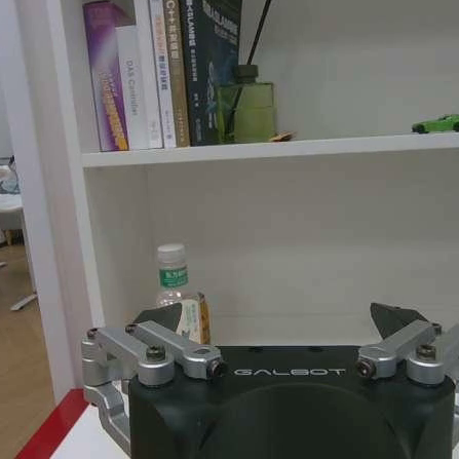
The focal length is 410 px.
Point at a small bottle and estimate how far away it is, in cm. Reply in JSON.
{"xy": [246, 102], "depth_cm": 62.0}
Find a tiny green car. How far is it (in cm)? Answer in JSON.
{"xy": [450, 122], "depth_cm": 54.3}
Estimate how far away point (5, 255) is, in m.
4.421
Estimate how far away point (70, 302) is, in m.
0.851
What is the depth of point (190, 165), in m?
0.767
